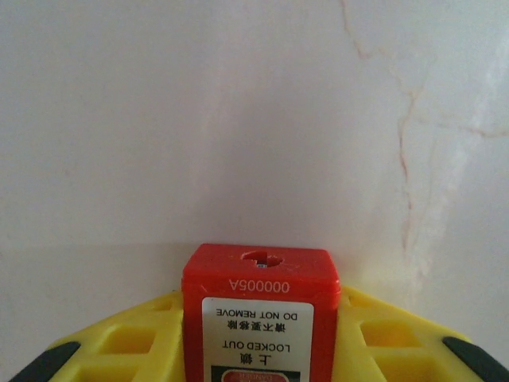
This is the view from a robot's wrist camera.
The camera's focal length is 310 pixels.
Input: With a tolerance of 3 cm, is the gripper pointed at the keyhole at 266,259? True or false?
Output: True
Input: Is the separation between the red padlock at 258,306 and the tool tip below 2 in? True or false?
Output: True
